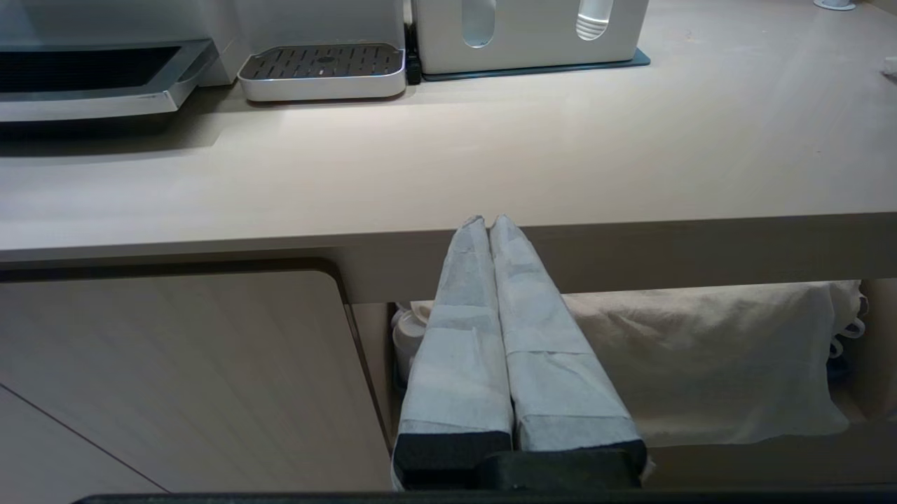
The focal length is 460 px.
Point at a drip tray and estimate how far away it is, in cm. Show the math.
Position in the image: (344, 71)
Opposite edges: (239, 75), (403, 69)
Size in pixels = √((403 - 239)² + (75 - 69)²) = 164 px
Actual size ≈ 18.6 cm
Distance from the camera = focal length × actual size / size in pixels = 460 × 18.6 / 164 = 52.2 cm
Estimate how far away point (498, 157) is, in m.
0.44
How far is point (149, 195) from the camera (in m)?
0.41
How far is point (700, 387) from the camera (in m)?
0.74
